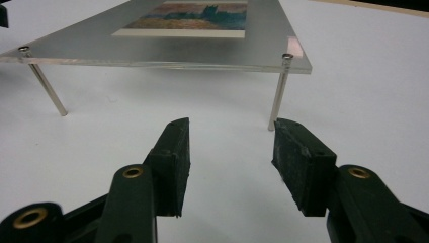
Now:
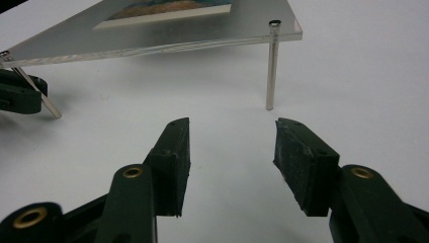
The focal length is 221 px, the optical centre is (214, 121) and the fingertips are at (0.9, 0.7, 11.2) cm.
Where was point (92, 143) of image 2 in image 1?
[97, 144]
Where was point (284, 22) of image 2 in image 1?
[295, 57]
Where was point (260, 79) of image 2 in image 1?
[264, 102]
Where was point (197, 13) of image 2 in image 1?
[213, 35]
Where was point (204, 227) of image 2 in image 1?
[203, 230]
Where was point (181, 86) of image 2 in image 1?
[186, 98]
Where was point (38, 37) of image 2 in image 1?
[55, 36]
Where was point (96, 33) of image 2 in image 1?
[114, 40]
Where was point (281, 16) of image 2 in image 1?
[291, 50]
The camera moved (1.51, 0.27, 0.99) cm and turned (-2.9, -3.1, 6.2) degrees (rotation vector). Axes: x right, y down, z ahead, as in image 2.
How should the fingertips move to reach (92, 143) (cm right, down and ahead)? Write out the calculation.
Same point in image 1: (97, 144)
Lens distortion: small
Corrected for the turn = (97, 144) rotated by (2.9, 3.1, -6.2) degrees = (115, 144)
Disparity in x = 115 - 92 = 23 px
Pixels from centre = 115 - 214 = -99 px
Depth = (focal length * move right - pixels from centre * move ahead) / disparity = (221 * 1.51 - (-99) * 0.99) / 23 = (333.71 - (-98.01)) / 23 = 431.72 / 23 = 18.8 cm
Right of the camera = (x - centre x) * depth / focal length = (92 - 214) * 18.8 / 221 = -10.4 cm
Down from the camera = (y - centre y) * depth / focal length = (143 - 121) * 18.8 / 221 = 1.9 cm
From the fingertips = (right, down, depth) - fingertips = (-10.4, 1.9, 18.8) - (0.9, 0.7, 11.2) = (-11.3, 1.2, 7.6) cm
Between the fingers? no
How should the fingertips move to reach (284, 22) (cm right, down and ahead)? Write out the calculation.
Same point in image 1: (295, 57)
Lens distortion: small
Corrected for the turn = (295, 57) rotated by (2.9, 3.1, -6.2) degrees = (302, 34)
Disparity in x = 302 - 284 = 18 px
Pixels from centre = 302 - 214 = 88 px
Depth = (focal length * move right - pixels from centre * move ahead) / disparity = (221 * 1.51 - 88 * 0.99) / 18 = (333.71 - 87.12) / 18 = 246.59 / 18 = 13.7 cm
Right of the camera = (x - centre x) * depth / focal length = (284 - 214) * 13.7 / 221 = 4.3 cm
Down from the camera = (y - centre y) * depth / focal length = (22 - 121) * 13.7 / 221 = -6.1 cm
From the fingertips = (right, down, depth) - fingertips = (4.3, -6.1, 13.7) - (0.9, 0.7, 11.2) = (3.4, -6.8, 2.5) cm
Between the fingers? no
